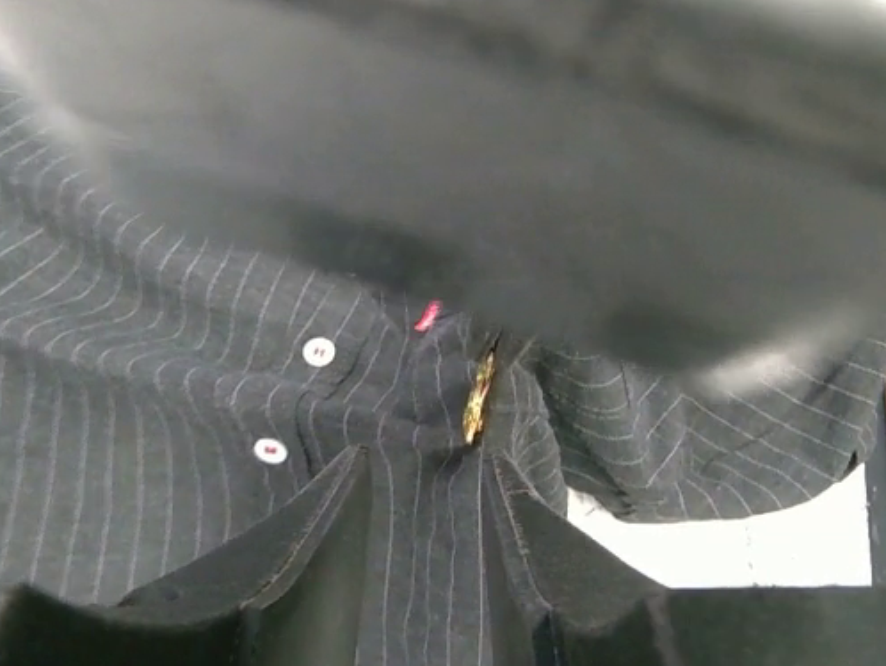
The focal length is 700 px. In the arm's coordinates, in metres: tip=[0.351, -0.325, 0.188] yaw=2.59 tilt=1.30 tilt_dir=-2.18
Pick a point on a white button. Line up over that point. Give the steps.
White button: pixel (321, 349)
Going straight down, the gripper lands at: (359, 575)
Gap right in the picture: about -0.024 m
Gap up in the picture: about 0.085 m
Picture right, in the arm's axes = (cos(yaw), sin(yaw)) = (cos(2.59), sin(2.59)) = (-0.852, 0.524)
Picture up, in the arm's axes = (-sin(yaw), cos(yaw)) = (-0.524, -0.852)
Move = gap right * picture right + gap up * picture up = -0.024 * (-0.852, 0.524) + 0.085 * (-0.524, -0.852) = (-0.024, -0.085) m
Target = tip + move = (0.351, -0.325) + (-0.024, -0.085) = (0.327, -0.410) m
Length of the move = sqrt((-0.024)^2 + (-0.085)^2) = 0.088 m
Lined up before moving (within 0.02 m)? 0.088 >= 0.02, so no
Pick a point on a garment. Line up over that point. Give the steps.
Garment: pixel (91, 364)
Going straight down, the gripper lands at: (359, 575)
Gap right in the picture: about -0.117 m
Gap up in the picture: about 0.078 m
Picture right, in the arm's axes = (cos(yaw), sin(yaw)) = (cos(2.59), sin(2.59)) = (-0.852, 0.524)
Picture up, in the arm's axes = (-sin(yaw), cos(yaw)) = (-0.524, -0.852)
Move = gap right * picture right + gap up * picture up = -0.117 * (-0.852, 0.524) + 0.078 * (-0.524, -0.852) = (0.059, -0.128) m
Target = tip + move = (0.351, -0.325) + (0.059, -0.128) = (0.410, -0.453) m
Length of the move = sqrt(0.059^2 + (-0.128)^2) = 0.141 m
Lined up before moving (within 0.02 m)? 0.141 >= 0.02, so no
